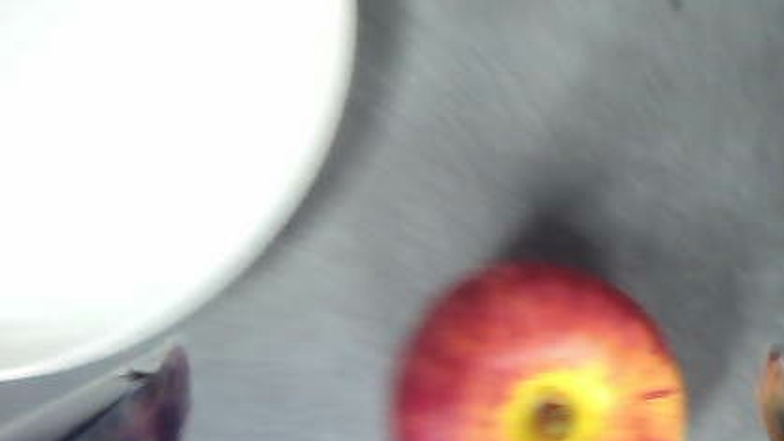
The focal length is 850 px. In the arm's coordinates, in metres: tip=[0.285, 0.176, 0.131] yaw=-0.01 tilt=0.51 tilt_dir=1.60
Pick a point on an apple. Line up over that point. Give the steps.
Apple: pixel (543, 406)
Going straight down, the gripper lands at: (483, 356)
Gap right in the image ≈ 0.013 m
Gap up in the image ≈ -0.011 m
Image right, in the arm's axes = (cos(yaw), sin(yaw)) = (cos(-0.01), sin(-0.01)) = (1.000, -0.010)
Image up, in the arm's axes = (-sin(yaw), cos(yaw)) = (0.010, 1.000)
Move = gap right × image right + gap up × image up = 0.013 × (1.000, -0.010) + (-0.011) × (0.010, 1.000) = (0.013, -0.011) m
Target = tip + move = (0.285, 0.176) + (0.013, -0.011) = (0.298, 0.165) m
Length of the move = √(0.013² + (-0.011)²) = 0.017 m
Lined up to begin with (within 0.02 m)? 0.017 < 0.02, so yes
